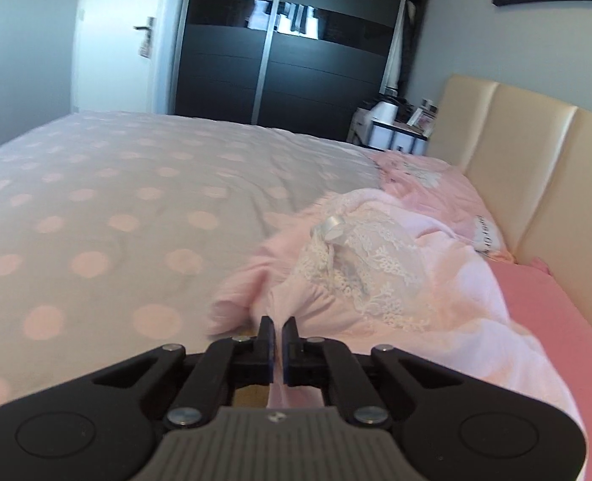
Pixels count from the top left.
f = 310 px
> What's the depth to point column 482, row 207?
96.6cm
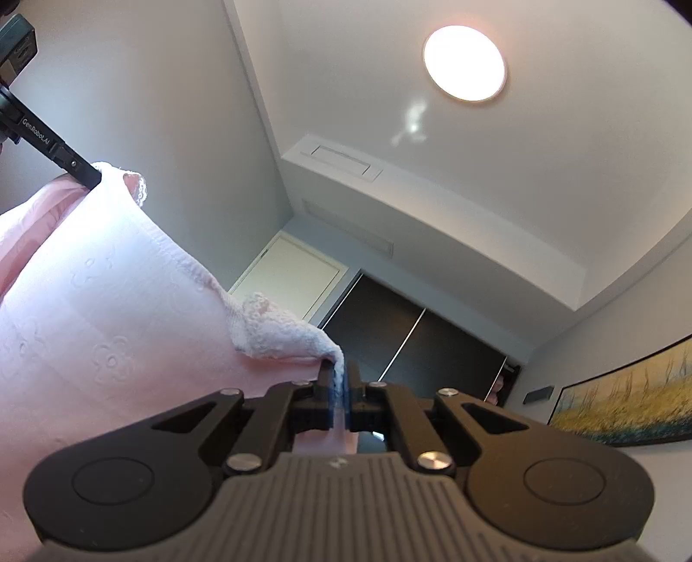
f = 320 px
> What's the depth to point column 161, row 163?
174.9cm
